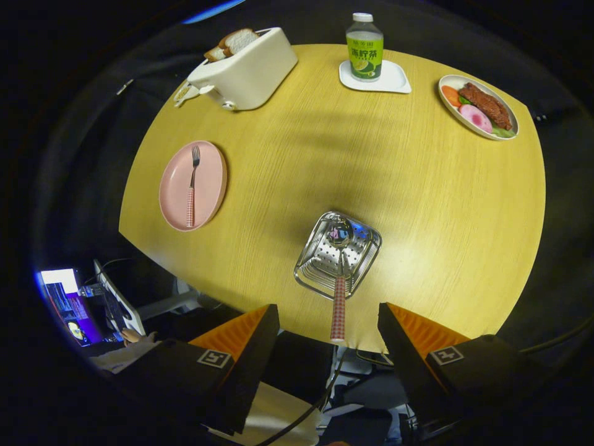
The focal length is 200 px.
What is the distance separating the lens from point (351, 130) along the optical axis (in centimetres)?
30.8

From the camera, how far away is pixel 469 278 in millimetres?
236

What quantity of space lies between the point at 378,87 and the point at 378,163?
0.641ft

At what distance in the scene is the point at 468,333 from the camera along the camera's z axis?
0.224 meters

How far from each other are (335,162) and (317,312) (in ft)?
0.959

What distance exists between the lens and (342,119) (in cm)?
31.4

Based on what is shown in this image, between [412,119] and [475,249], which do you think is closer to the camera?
[475,249]

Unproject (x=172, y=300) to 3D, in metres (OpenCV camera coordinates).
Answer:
(-1.039, 0.684, 1.303)

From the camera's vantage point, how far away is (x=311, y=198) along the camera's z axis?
1.070 ft

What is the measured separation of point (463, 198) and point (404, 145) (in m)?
0.142

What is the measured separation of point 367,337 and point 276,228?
272mm

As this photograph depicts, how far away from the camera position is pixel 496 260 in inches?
8.64

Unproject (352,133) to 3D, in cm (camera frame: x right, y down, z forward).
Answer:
(8.8, -17.8, 30.8)

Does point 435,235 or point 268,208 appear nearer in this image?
point 435,235

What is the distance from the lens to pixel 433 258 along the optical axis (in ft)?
0.852

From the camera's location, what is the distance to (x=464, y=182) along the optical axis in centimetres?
24.7

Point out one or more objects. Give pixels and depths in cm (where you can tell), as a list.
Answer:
- pink plate [206,186]: 38.8 cm
- table [423,204]: 26.9 cm
- bottle [364,48]
- toaster [247,72]
- food dish [478,106]
- spoon [339,291]
